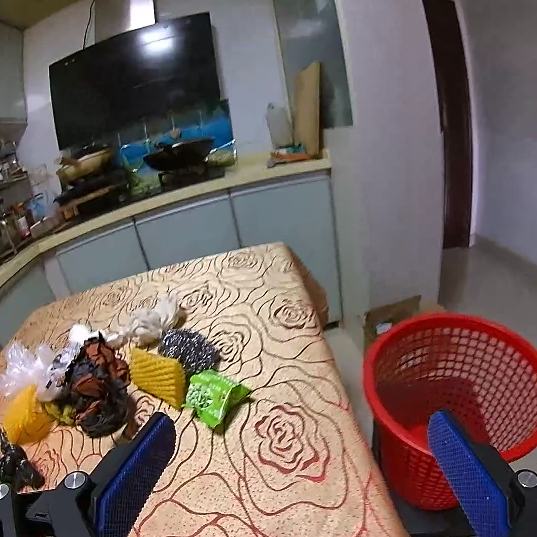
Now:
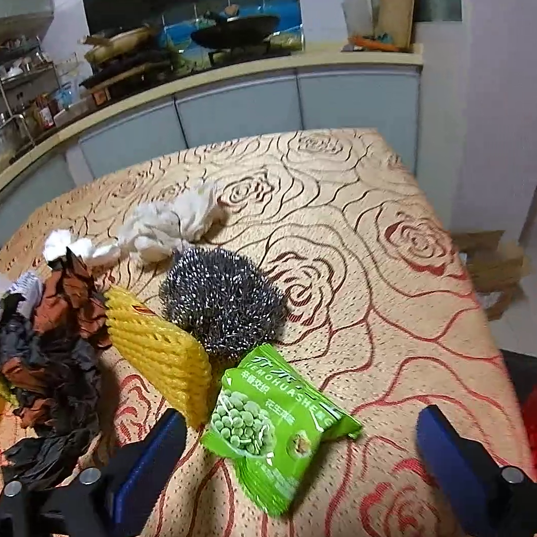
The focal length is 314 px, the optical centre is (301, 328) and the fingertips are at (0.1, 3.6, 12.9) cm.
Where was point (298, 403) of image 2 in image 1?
[222, 382]
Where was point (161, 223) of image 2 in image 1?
[150, 319]
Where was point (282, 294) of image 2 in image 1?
[218, 349]
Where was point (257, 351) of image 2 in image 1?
[205, 371]
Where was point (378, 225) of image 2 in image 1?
[271, 309]
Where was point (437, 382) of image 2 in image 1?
[293, 374]
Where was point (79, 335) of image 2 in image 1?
[111, 376]
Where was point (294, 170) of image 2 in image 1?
[225, 283]
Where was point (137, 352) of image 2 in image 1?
[147, 377]
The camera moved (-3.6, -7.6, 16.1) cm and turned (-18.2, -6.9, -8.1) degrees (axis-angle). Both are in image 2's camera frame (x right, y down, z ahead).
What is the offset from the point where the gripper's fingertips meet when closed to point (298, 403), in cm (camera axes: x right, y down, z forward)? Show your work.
Match in image 1: (222, 382)
Lens distortion: small
With the camera's turn undone = (222, 382) rotated by (18.2, 6.9, 8.1) degrees = (262, 273)
Parallax in y = 273 - 403 = -130 px
Pixels from centre = 273 - 328 = -55 px
Depth = (focal length * move down - pixels from centre * move ahead) / parallax = (314 * (-7.6) - (-55) * 16.1) / (-130) = (-2386.4 - (-885.5)) / (-130) = -1500.9 / (-130) = 11.5 cm
Right of the camera = (x - centre x) * depth / focal length = (298 - 301) * 11.5 / 314 = -0.1 cm
Down from the camera = (y - centre y) * depth / focal length = (403 - 328) * 11.5 / 314 = 2.7 cm
Offset = (right, down, depth) - fingertips = (-0.1, 2.7, 11.5) - (0.1, 3.6, 12.9) = (-0.2, -0.9, -1.4) cm
Would closing now pinch that exact spot? maybe
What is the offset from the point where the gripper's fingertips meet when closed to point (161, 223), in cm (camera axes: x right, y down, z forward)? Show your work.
Match in image 1: (150, 319)
Lens distortion: too large to triangulate
Depth by eye: about 19.9 cm
Right of the camera: about -10.0 cm
Down from the camera: about -7.5 cm
Offset = (right, down, depth) - fingertips = (-10.0, -7.5, 19.9) - (0.1, 3.6, 12.9) = (-10.1, -11.1, 7.0) cm
Would closing now pinch that exact spot? no
